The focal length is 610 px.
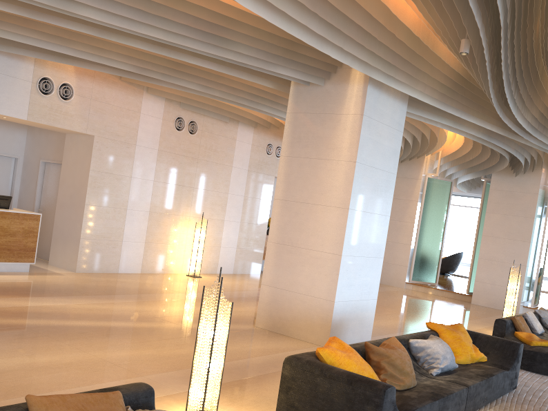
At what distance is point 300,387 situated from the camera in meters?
4.66

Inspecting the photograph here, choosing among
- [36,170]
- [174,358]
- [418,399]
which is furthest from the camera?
[36,170]

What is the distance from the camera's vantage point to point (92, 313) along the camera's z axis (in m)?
8.07

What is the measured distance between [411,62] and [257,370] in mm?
4156

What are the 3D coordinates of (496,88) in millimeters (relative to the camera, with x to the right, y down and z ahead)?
(2855, -1502, 7974)

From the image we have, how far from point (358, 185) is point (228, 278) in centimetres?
665

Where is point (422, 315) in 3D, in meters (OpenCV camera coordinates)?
(3.09, 2.30, 12.76)

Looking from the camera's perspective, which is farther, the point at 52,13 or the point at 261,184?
the point at 261,184

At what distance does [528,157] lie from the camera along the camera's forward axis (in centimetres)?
1331

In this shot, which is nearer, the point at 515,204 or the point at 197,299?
the point at 197,299

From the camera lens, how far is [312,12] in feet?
20.7

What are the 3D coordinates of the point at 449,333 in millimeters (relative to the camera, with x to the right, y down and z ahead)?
(2033, 1480, 7062)

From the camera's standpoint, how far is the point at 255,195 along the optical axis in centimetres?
1555

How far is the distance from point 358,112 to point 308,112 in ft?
2.59

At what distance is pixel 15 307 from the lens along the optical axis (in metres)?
7.74

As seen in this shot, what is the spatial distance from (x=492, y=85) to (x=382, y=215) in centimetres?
235

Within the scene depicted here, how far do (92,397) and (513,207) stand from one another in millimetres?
14935

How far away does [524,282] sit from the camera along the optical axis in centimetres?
1582

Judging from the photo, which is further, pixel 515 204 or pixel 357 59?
pixel 515 204

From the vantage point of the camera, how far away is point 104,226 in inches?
467

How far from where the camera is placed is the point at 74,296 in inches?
356

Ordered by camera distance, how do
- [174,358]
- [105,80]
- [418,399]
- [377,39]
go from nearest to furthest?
[418,399] < [174,358] < [377,39] < [105,80]

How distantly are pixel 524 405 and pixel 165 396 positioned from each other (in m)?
3.98
